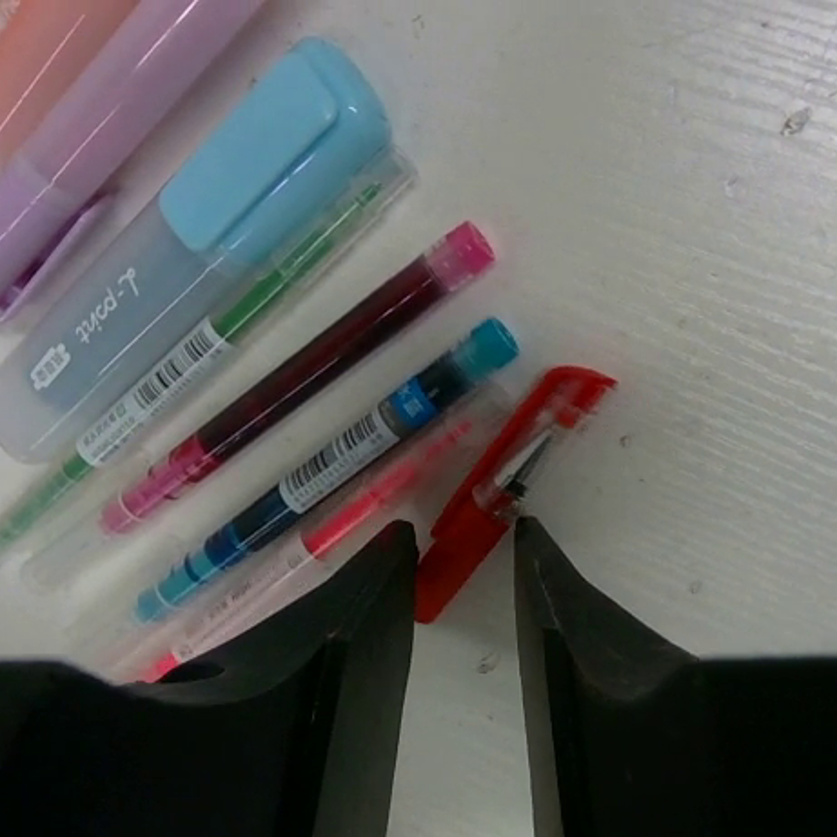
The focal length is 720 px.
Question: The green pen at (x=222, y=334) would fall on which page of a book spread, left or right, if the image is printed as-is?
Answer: left

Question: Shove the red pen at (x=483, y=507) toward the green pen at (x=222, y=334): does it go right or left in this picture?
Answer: left

